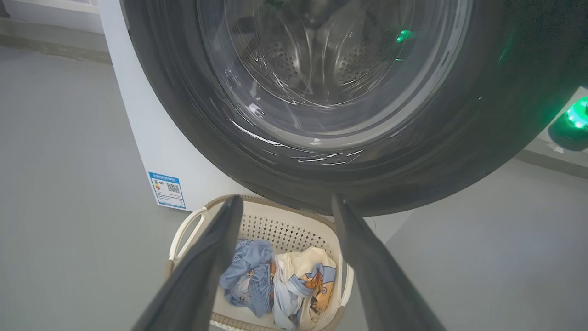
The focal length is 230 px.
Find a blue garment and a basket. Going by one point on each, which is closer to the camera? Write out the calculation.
Blue garment: at (245, 282), depth ≈ 42.1 cm
Basket: at (296, 230), depth ≈ 48.6 cm
Compare the depths: 42.1 < 48.6
Closer: blue garment
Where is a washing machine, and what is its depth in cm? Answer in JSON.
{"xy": [303, 100], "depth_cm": 37.7}
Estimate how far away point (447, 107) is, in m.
0.285
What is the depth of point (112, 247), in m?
0.467
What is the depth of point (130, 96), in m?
0.357
